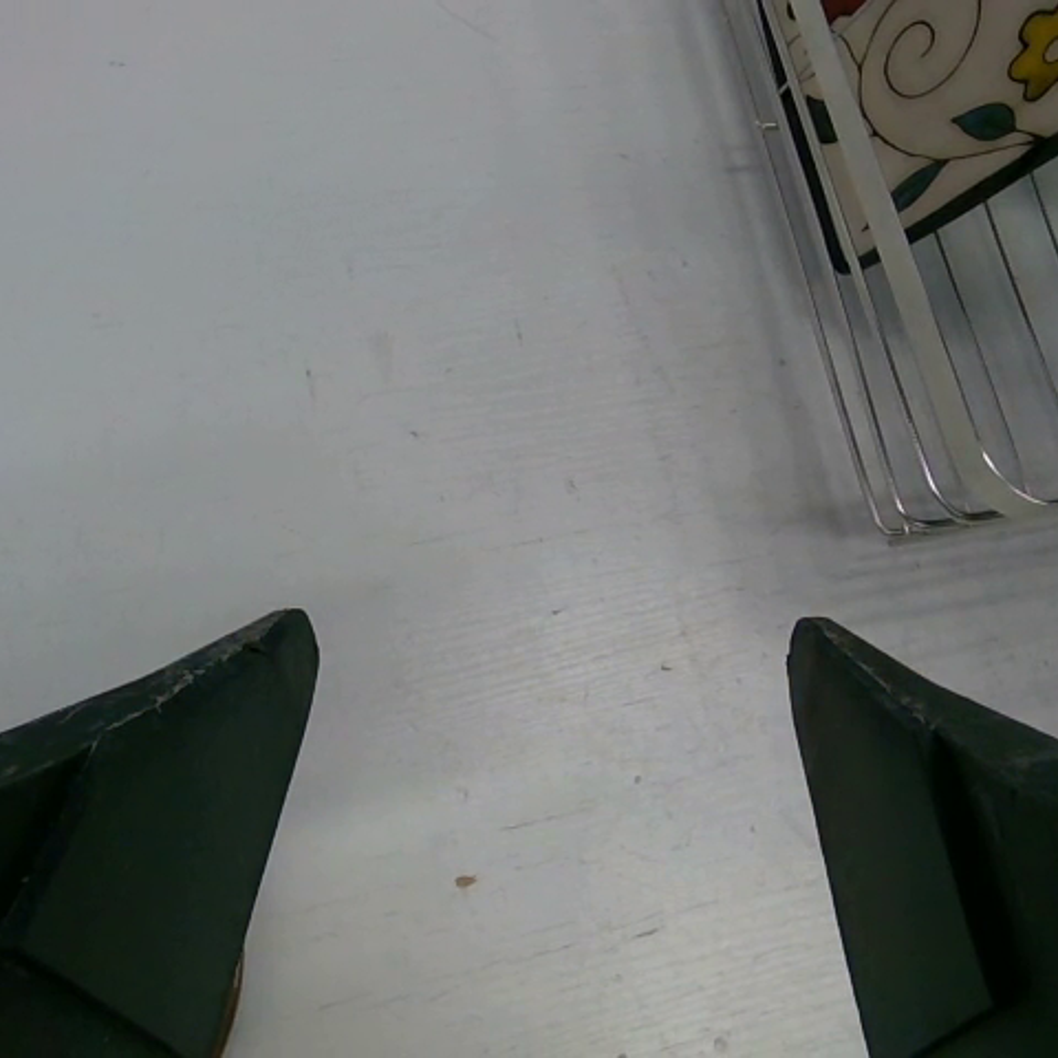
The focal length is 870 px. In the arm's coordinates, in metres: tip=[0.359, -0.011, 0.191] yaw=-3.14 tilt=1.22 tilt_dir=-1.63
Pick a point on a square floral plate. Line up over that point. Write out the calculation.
Square floral plate: at (992, 67)
Going straight down, the gripper lands at: (486, 738)
Offset right in the image ≈ 0.167 m
Offset up in the image ≈ 0.232 m
Image right, in the arm's axes = (cos(yaw), sin(yaw)) = (cos(-3.14), sin(-3.14)) = (-1.000, -0.002)
Image up, in the arm's axes = (-sin(yaw), cos(yaw)) = (0.002, -1.000)
Move = offset right * image right + offset up * image up = 0.167 * (-1.000, -0.002) + 0.232 * (0.002, -1.000) = (-0.167, -0.232) m
Target = tip + move = (0.359, -0.011) + (-0.167, -0.232) = (0.192, -0.243) m
Distance to move = sqrt((-0.167)^2 + (-0.232)^2) = 0.286 m
Lined up before the move (within 0.02 m)? 0.286 >= 0.02, so no
